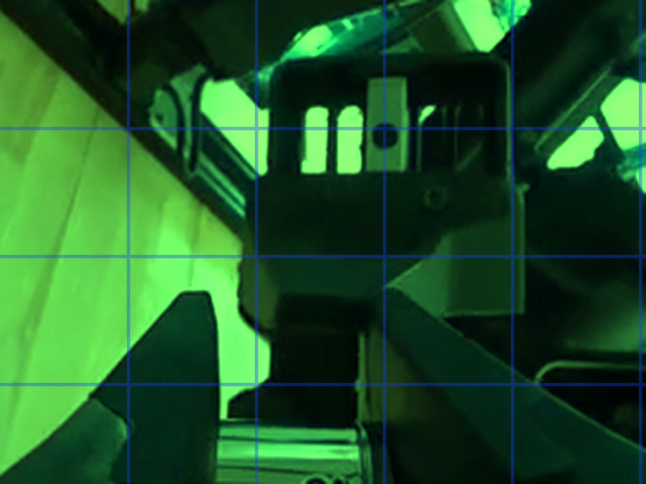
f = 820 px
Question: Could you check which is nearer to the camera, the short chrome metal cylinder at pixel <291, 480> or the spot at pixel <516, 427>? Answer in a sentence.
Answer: In the depth comparison of the short chrome metal cylinder at pixel <291, 480> and the spot at pixel <516, 427>, the closer one is the spot at pixel <516, 427>.

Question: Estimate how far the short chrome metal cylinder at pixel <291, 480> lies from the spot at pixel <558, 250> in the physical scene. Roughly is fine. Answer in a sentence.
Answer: Measured in 3D, the distance from the spot at pixel <558, 250> to the short chrome metal cylinder at pixel <291, 480> is 7 inches.

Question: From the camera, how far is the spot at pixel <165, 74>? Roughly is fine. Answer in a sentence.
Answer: Relative to the camera, the spot at pixel <165, 74> sits at a depth of 24 inches.

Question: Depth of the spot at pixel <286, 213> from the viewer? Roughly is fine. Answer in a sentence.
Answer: The distance from the camera to the spot at pixel <286, 213> is 7 inches.

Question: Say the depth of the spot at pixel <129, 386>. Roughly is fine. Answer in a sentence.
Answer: The range from the camera to the spot at pixel <129, 386> is 3 inches.

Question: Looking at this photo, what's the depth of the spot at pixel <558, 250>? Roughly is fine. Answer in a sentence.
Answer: The estimated depth of the spot at pixel <558, 250> from the camera is 10 inches.

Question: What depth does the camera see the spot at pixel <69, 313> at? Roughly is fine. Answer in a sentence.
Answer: Measured from the camera, the spot at pixel <69, 313> is 20 inches away.

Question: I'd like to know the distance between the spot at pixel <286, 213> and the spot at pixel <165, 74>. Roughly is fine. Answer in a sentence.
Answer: The distance from the spot at pixel <286, 213> to the spot at pixel <165, 74> is 18 inches.

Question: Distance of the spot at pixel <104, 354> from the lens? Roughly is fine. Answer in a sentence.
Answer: The distance from the camera to the spot at pixel <104, 354> is 21 inches.

